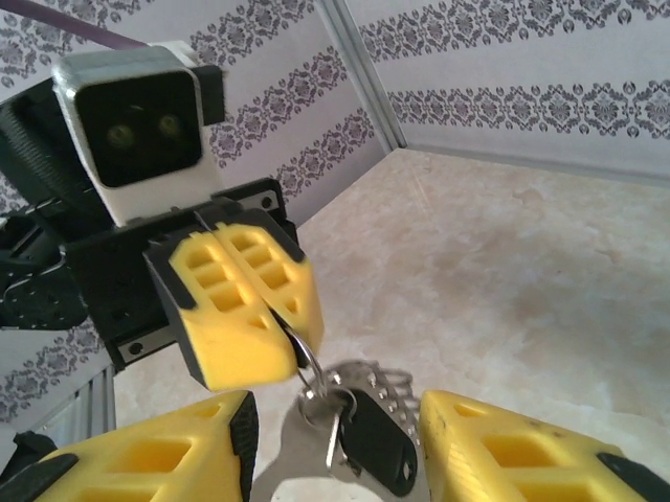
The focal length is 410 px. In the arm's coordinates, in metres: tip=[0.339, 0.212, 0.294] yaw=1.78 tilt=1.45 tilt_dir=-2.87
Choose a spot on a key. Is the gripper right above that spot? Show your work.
Key: pixel (374, 445)
Going straight down, the gripper lands: below the picture
Error right in the picture ≈ -0.009 m
Error up in the picture ≈ 0.019 m
Picture right, in the arm's axes = (cos(yaw), sin(yaw)) = (cos(1.78), sin(1.78)) = (-0.208, 0.978)
Picture up, in the arm's axes = (-sin(yaw), cos(yaw)) = (-0.978, -0.208)
Move = error right × picture right + error up × picture up = -0.009 × (-0.208, 0.978) + 0.019 × (-0.978, -0.208) = (-0.017, -0.013) m
Goal = tip + move = (0.339, 0.212) + (-0.017, -0.013) = (0.322, 0.199) m
Distance to move = √((-0.017)² + (-0.013)²) = 0.021 m
Lined up (within 0.02 m)? 0.021 ≥ 0.02, so no
